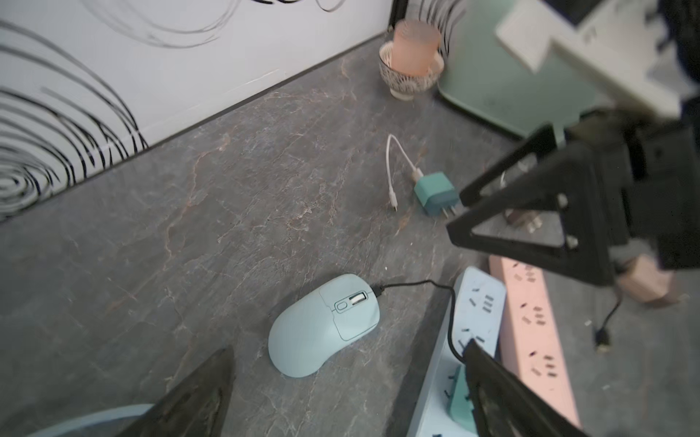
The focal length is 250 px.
1. If the wrist camera rolled 180 degrees about its lens axis, on which side of the pink power strip seen at <528, 339> would the mouse appear, left or right?
right
2. Imagine looking back at the camera from the far side of the scene. Would the pink power strip seen at <528, 339> be on your right or left compared to the mouse?
left
